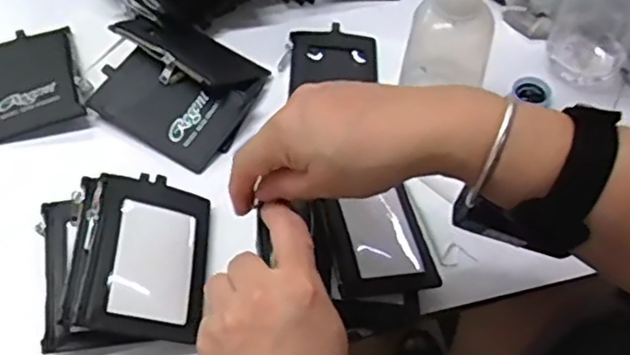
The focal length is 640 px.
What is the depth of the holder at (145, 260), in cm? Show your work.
Opposite edges: (144, 174), (145, 341)
True size ≈ 10.5 cm
Size in pixels = √((145 - 144)² + (341 - 174)²) = 167 px
Distance = focal length × true size / size in pixels = 640 × 10.5 / 167 = 40.2 cm
